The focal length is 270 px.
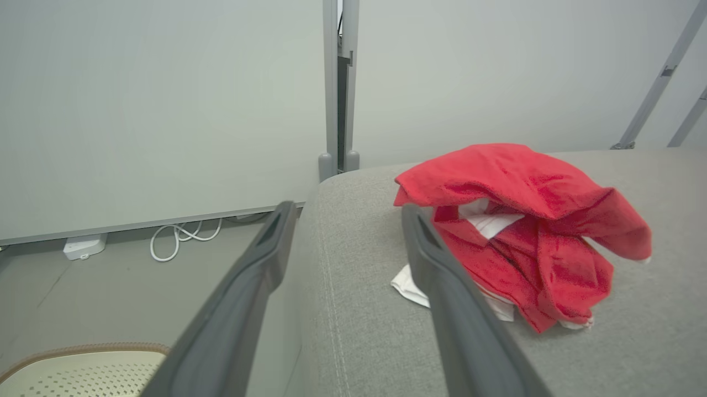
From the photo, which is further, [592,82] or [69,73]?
[592,82]

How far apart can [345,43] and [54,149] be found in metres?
0.723

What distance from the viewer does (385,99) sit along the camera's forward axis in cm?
71.9

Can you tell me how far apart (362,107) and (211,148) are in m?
0.407

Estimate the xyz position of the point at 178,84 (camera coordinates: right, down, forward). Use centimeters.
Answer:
(-38.3, -25.0, 58.4)

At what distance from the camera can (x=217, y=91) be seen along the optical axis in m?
0.613

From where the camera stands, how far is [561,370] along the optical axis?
8.07 inches

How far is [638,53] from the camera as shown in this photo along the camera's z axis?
0.778 metres

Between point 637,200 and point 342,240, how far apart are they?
1.467 feet

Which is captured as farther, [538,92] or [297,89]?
[538,92]

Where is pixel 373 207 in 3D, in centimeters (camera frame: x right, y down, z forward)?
(3.1, 1.5, 38.7)

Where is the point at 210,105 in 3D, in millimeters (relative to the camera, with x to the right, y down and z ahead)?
(-330, -216, 625)

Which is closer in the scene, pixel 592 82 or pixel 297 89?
pixel 297 89

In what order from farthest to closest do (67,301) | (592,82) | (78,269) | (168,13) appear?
(592,82) → (78,269) → (67,301) → (168,13)

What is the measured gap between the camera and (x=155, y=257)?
29.62 inches

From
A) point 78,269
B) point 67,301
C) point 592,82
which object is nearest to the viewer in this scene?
point 67,301

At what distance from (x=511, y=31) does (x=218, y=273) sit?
3.272 ft

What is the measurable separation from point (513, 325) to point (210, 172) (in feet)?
2.422

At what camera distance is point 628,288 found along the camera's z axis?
261 millimetres

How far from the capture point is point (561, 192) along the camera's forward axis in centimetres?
20.6

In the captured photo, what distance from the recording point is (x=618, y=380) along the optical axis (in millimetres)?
198

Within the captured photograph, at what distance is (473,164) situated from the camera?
252 mm

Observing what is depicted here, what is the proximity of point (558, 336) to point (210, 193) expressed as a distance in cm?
80.0
